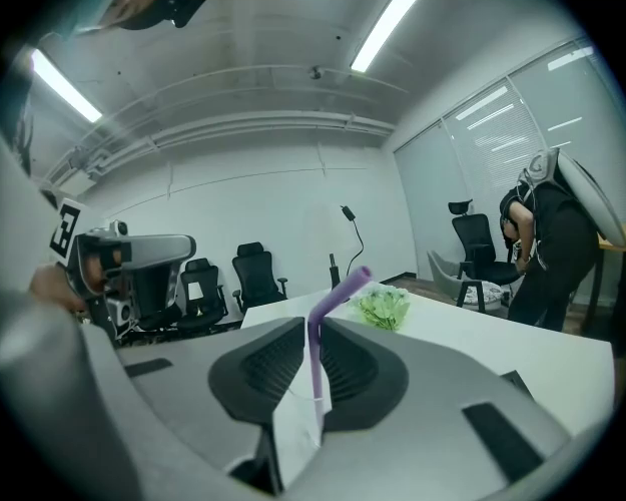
Q1. distance camera the surface at [249, 200]
A1. 203 cm

Q2. Of the surface at [358, 197] and the surface at [183, 208], which lies nearer to the camera?
A2. The surface at [183, 208]

Q3. Determine the distance from the surface at [278, 236] to the surface at [358, 197].
A3. 147 cm

Q4. In three-dimensional space, how far apart are the surface at [358, 260] and the surface at [381, 172]?
A4. 176 cm

Q5. Judging by depth only, is the surface at [278, 236] nearer to the viewer than the surface at [413, 255]?
A5. Yes

Q6. Determine whether the surface at [358, 260] is located at a distance greater than 100 cm from the camera.
A6. Yes

Q7. If I'm looking through this camera, how far away is the surface at [381, 172]?
A7. 258 cm

